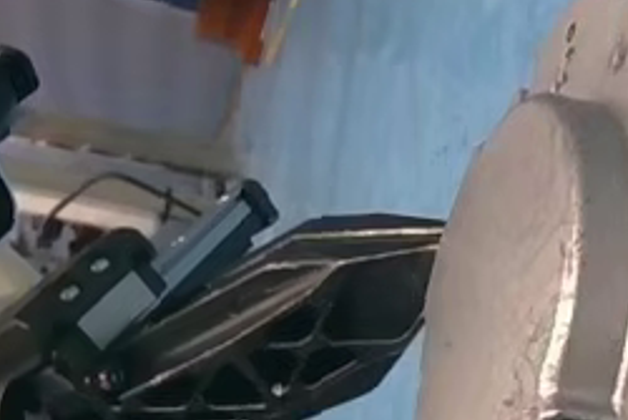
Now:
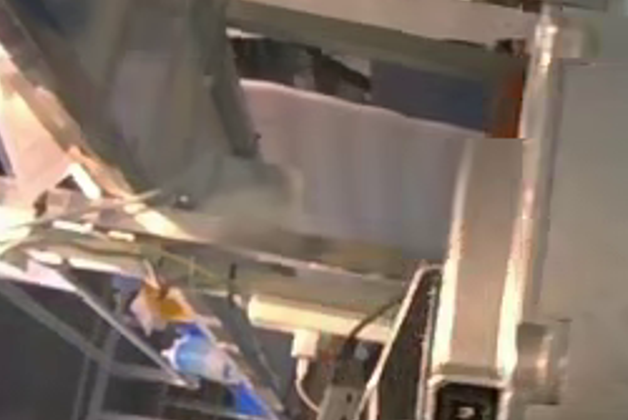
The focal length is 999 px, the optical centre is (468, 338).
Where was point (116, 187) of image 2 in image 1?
out of view
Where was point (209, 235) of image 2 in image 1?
out of view
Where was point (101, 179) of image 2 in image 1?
out of view
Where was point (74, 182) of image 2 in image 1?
out of view
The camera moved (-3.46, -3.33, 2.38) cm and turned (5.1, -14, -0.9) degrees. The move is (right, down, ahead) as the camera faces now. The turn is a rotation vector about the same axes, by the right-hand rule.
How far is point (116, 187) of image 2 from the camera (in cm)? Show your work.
Match in image 1: out of view, so can't triangulate
Estimated depth ≈ 88.0 cm
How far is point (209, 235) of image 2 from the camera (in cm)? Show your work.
Match in image 1: out of view, so can't triangulate
Estimated depth ≈ 91.5 cm
